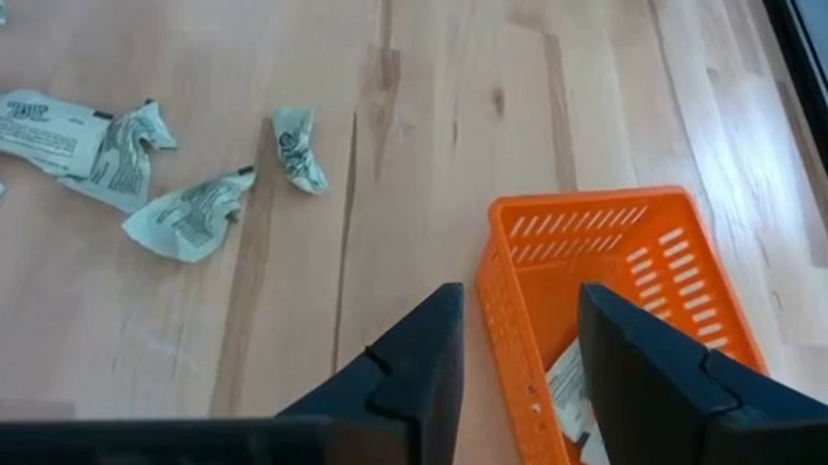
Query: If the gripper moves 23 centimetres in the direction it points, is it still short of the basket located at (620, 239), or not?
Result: No
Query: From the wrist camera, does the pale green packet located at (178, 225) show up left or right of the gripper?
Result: Left
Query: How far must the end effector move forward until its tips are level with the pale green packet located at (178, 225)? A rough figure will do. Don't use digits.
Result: Eleven centimetres
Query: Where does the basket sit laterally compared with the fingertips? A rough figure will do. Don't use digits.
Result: Right: six centimetres
